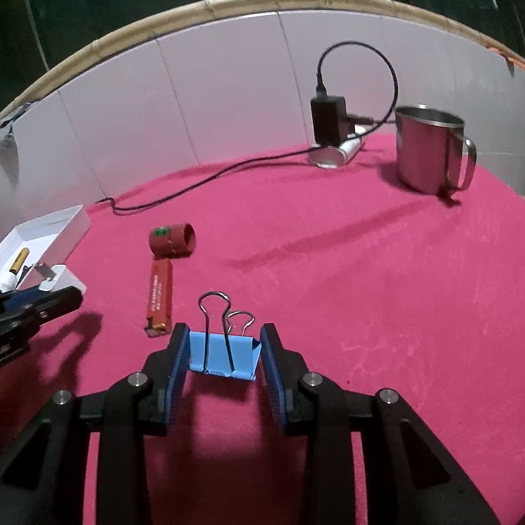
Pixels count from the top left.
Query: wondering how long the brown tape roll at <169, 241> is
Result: Approx. 0.048 meters.
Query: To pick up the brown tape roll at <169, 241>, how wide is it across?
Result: Approx. 0.032 meters.
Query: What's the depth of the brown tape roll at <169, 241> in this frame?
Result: Approx. 0.244 meters.
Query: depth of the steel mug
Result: Approx. 0.178 meters.
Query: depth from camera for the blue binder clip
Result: Approx. 0.110 meters.
